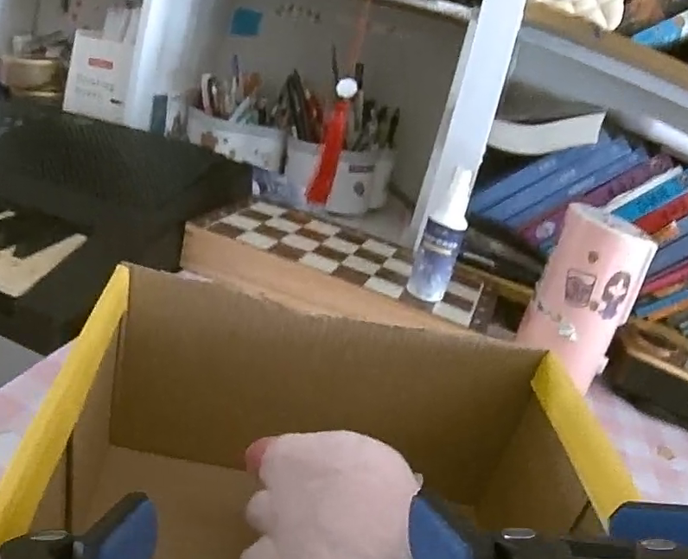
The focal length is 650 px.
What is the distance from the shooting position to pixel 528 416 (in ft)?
1.121

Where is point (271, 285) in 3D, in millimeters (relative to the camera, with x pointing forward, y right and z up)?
(567, -63, -5)

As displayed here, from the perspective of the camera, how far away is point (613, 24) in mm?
573

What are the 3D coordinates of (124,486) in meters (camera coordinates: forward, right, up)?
(0.321, -0.118, -0.111)

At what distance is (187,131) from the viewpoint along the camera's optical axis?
2.827 feet

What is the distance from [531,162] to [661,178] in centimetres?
15.2

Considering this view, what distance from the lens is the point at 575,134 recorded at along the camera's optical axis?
25.05 inches

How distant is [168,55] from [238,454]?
2.061 ft

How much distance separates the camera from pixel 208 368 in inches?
12.89

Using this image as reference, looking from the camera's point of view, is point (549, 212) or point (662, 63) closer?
point (662, 63)

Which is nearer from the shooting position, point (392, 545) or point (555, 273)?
point (392, 545)

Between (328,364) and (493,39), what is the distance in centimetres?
40.5

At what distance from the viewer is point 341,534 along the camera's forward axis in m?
0.245

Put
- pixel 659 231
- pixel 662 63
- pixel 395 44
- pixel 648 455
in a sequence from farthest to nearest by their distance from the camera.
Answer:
pixel 395 44 → pixel 659 231 → pixel 662 63 → pixel 648 455

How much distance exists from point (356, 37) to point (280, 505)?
768 mm

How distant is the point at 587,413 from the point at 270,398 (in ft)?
0.537

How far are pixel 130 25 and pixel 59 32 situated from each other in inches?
10.81

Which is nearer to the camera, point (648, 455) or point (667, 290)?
point (648, 455)

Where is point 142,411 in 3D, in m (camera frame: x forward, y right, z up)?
(0.336, -0.110, -0.072)

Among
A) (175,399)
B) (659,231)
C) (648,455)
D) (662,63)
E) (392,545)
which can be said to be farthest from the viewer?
(659,231)

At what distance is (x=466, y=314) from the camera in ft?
1.803

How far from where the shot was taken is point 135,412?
1.102 ft

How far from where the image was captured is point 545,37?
68.3 cm
